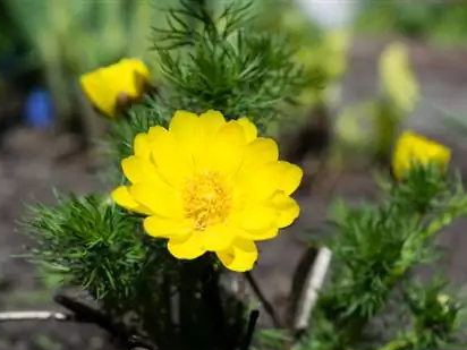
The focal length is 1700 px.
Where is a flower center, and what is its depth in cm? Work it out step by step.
Pixel: (206, 199)
Opposite edges: (206, 171), (206, 227)
Span in pixels = 227 - 171 = 56 px
True span ≈ 1.7 cm
Depth = focal length * true span / span in pixels = 1700 * 1.7 / 56 = 51.6 cm
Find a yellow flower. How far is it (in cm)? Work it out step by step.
Pixel: (210, 187)
Opposite edges: (124, 160), (298, 214)
Span in pixels = sqrt((298 - 124)^2 + (214 - 160)^2) = 182 px
True span ≈ 5.7 cm
Depth = focal length * true span / span in pixels = 1700 * 5.7 / 182 = 53.2 cm
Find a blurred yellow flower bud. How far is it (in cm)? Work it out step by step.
Pixel: (116, 85)
Opposite edges: (87, 96), (149, 71)
Span in pixels = sqrt((149 - 87)^2 + (96 - 71)^2) = 67 px
True span ≈ 2.3 cm
Depth = focal length * true span / span in pixels = 1700 * 2.3 / 67 = 58.4 cm
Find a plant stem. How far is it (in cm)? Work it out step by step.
Pixel: (263, 300)
Opposite edges: (245, 272), (280, 326)
Span in pixels = sqrt((280 - 245)^2 + (326 - 272)^2) = 64 px
True span ≈ 2.3 cm
Depth = focal length * true span / span in pixels = 1700 * 2.3 / 64 = 61.1 cm
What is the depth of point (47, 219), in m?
0.552
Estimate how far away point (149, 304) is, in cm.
59.2
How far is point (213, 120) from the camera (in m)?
0.543
